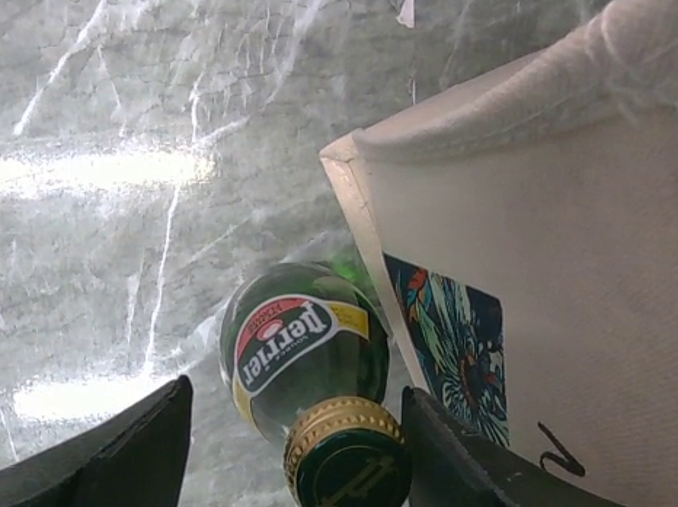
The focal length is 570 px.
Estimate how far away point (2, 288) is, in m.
0.281
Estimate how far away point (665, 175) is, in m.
0.066
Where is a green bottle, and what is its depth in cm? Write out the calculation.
Position in the image: (301, 336)
Edge pixels: (258, 429), (387, 365)
Size in the image = sqrt((387 - 258)^2 + (429 - 365)^2) = 144 px
Actual size: about 4.6 cm
Depth = focal length * actual size / size in the image = 570 * 4.6 / 144 = 18.2 cm
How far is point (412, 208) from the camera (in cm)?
19.6
